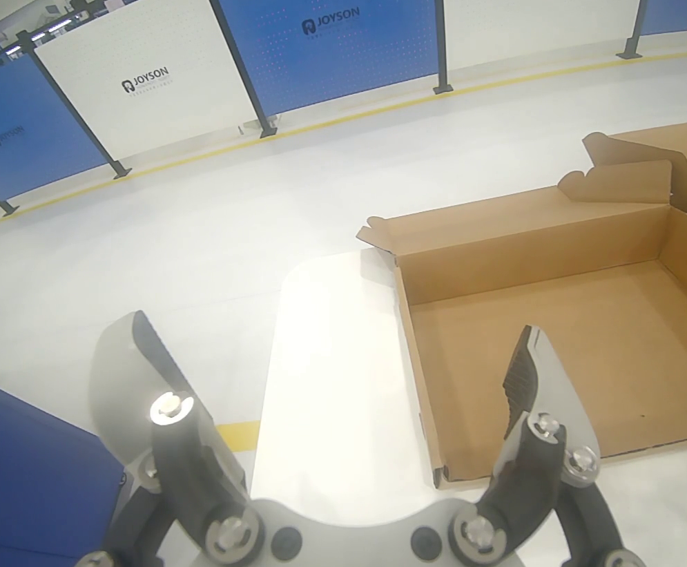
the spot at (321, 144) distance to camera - 2.62 m
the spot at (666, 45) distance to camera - 2.43 m
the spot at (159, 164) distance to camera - 3.23 m
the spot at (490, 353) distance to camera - 0.33 m
